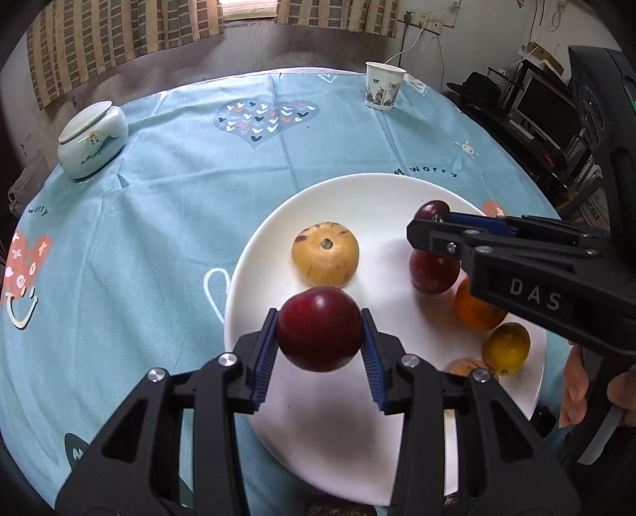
position of the red round plum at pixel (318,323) wrt camera, x right, y down, z forward, units centimetres?
Answer: [0.1, 2.8, 9.4]
